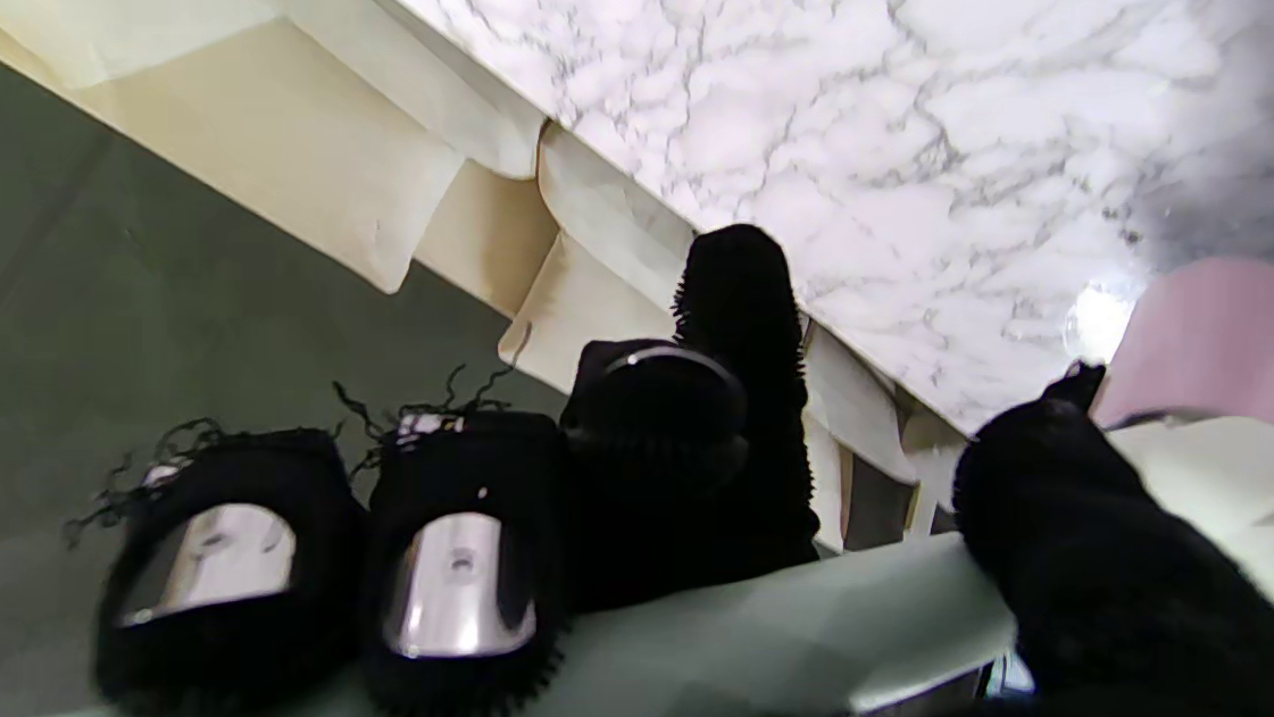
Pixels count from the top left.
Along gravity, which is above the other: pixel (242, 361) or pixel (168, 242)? Pixel (242, 361).
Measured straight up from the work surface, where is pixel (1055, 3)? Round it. Approx. 0 cm.
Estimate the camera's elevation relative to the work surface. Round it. Approx. 25 cm.
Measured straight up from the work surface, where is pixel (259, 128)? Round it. Approx. 10 cm.
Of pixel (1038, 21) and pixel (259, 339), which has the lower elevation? Pixel (1038, 21).
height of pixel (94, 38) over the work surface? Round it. Approx. 11 cm.
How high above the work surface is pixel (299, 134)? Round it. Approx. 9 cm.
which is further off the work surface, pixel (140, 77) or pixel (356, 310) Pixel (356, 310).
